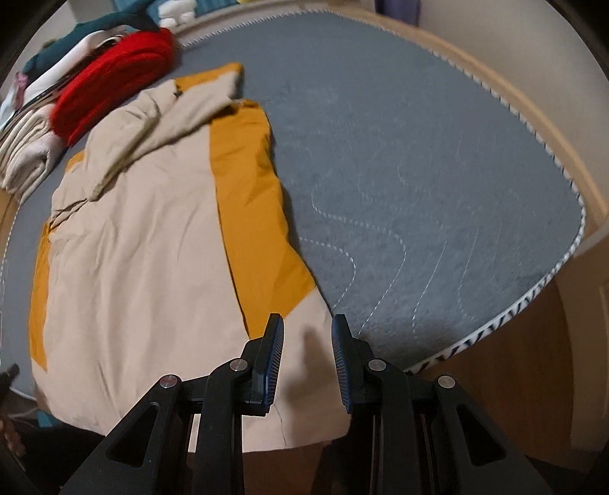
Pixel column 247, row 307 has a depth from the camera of 17.7 cm.
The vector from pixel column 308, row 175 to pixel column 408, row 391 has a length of 22.9 cm.
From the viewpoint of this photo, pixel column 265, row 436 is 13.7 cm away.
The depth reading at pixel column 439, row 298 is 18.3 cm.
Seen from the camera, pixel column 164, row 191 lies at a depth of 24.4 cm.
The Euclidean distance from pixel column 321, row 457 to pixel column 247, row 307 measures 14.3 cm.
